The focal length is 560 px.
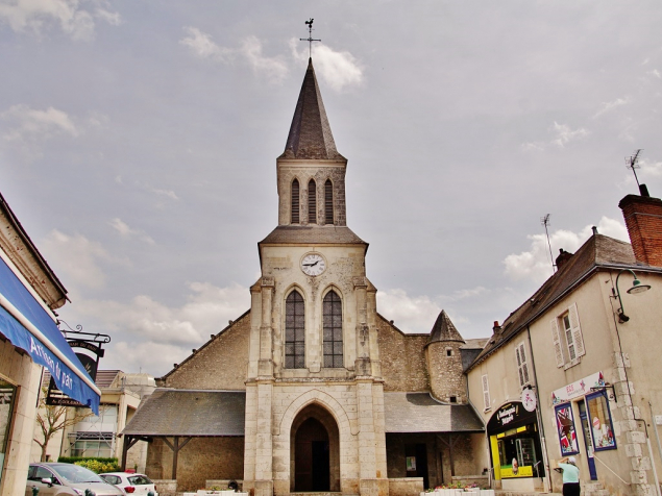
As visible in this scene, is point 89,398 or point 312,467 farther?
point 312,467

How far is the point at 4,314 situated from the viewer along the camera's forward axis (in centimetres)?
546

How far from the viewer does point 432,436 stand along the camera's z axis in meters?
24.2

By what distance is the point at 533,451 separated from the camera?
17.6 m

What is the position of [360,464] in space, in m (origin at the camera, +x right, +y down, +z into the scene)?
(1.04, 7.73, 20.15)

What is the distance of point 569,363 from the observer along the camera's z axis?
15.1 metres

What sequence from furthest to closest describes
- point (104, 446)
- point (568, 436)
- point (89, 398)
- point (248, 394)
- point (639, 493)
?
point (104, 446), point (248, 394), point (568, 436), point (639, 493), point (89, 398)

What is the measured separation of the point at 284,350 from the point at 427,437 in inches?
295

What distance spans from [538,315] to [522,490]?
559cm

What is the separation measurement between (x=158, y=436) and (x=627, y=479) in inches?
636

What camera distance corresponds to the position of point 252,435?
20.4m

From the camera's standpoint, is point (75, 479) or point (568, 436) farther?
point (568, 436)

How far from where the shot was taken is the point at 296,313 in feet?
75.6

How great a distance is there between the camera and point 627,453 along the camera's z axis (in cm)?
1226

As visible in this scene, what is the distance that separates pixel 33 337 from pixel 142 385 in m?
41.6

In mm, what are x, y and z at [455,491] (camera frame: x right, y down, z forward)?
(3632, 7134, 16582)

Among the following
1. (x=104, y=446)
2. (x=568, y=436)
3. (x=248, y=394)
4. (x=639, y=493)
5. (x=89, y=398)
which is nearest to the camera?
(x=89, y=398)

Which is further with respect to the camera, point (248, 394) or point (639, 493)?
point (248, 394)

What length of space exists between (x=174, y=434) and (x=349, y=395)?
6.97 metres

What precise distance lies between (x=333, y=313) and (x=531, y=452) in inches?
354

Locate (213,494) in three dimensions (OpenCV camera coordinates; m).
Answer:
(-3.58, 7.48, 17.01)

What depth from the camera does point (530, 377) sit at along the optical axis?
1786cm

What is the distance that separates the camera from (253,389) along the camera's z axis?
21.0 meters
